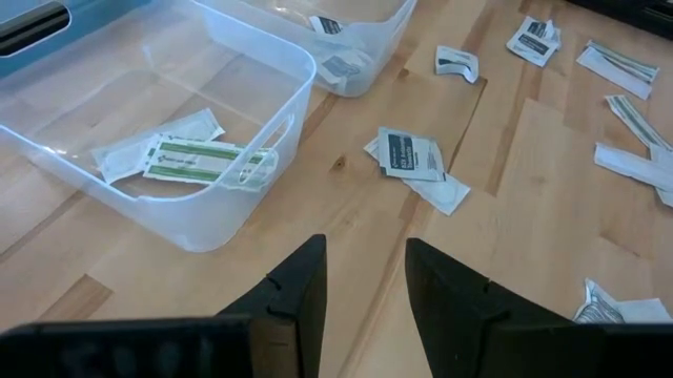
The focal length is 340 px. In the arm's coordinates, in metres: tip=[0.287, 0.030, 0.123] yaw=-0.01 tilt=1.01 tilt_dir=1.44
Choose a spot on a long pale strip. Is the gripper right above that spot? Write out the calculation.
Long pale strip: at (627, 164)
Spot straight below the gripper: (319, 343)
Offset right in the picture ~ 0.293 m
Offset up in the picture ~ 0.171 m
Picture right, in the arm's axes = (cos(yaw), sin(yaw)) = (cos(-0.01), sin(-0.01)) = (1.000, -0.010)
Picture up, in the arm's axes = (-sin(yaw), cos(yaw)) = (0.010, 1.000)
Move = offset right * picture right + offset up * picture up = 0.293 * (1.000, -0.010) + 0.171 * (0.010, 1.000) = (0.295, 0.168) m
New position = tip + move = (0.287, 0.030) + (0.295, 0.168) = (0.582, 0.198) m
Length of the move = sqrt(0.295**2 + 0.168**2) = 0.339 m
Lined up (within 0.02 m)? 0.339 >= 0.02, so no
